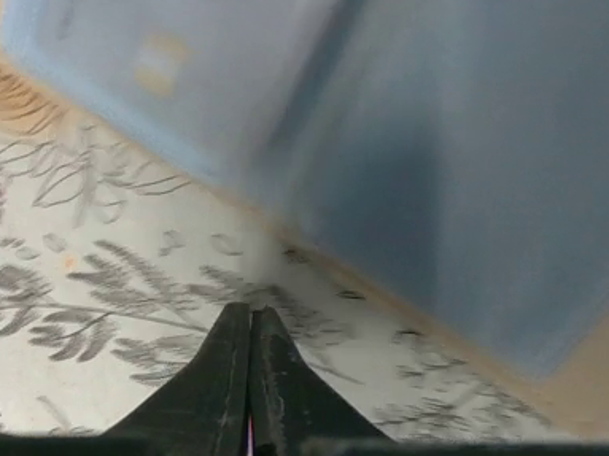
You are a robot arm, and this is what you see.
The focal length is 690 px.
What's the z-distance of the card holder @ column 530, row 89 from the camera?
Approx. 12.2 cm
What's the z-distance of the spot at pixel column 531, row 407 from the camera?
Approx. 13.7 cm
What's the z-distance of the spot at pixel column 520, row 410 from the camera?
Approx. 13.8 cm
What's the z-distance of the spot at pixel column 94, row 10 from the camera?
Approx. 13.2 cm
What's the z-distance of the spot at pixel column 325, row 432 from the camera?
Approx. 8.0 cm
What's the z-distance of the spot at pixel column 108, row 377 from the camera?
Approx. 17.3 cm
